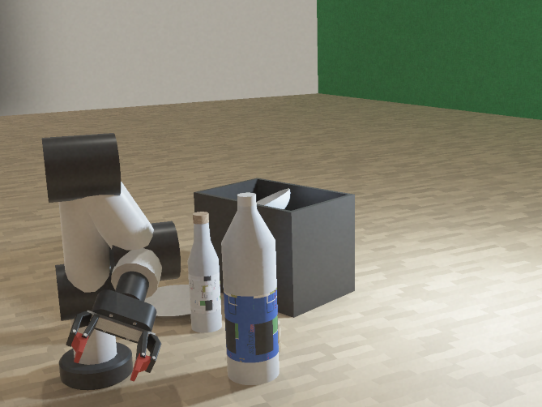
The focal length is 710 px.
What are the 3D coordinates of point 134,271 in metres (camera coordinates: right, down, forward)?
(-0.203, 0.101, 1.058)

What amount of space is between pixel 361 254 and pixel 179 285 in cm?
50.7

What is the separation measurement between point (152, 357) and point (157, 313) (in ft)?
1.724

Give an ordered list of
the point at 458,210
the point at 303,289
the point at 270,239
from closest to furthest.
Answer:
the point at 270,239
the point at 303,289
the point at 458,210

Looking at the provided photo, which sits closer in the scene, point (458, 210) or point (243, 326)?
point (243, 326)

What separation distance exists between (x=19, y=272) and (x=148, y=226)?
32.13 inches

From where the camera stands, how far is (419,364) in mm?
1218

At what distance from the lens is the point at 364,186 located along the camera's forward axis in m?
2.633

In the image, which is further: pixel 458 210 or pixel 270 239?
pixel 458 210

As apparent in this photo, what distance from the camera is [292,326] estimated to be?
1.393 meters

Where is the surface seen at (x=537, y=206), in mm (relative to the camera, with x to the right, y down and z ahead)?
(854, 9, 2260)

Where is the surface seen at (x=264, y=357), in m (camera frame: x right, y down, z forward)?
(-0.011, 0.251, 1.158)

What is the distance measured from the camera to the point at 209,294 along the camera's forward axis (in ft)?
4.462

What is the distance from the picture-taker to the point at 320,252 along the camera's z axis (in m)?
1.465

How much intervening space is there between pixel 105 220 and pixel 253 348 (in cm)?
31.8

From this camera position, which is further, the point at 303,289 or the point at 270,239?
the point at 303,289

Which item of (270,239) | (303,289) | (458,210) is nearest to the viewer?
(270,239)

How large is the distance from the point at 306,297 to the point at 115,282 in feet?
1.630

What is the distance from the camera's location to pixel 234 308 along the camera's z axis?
44.93 inches

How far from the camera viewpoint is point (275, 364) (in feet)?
3.875

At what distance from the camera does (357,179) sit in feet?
9.029

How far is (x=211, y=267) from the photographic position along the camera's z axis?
1350mm

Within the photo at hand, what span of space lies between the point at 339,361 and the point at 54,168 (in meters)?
0.592
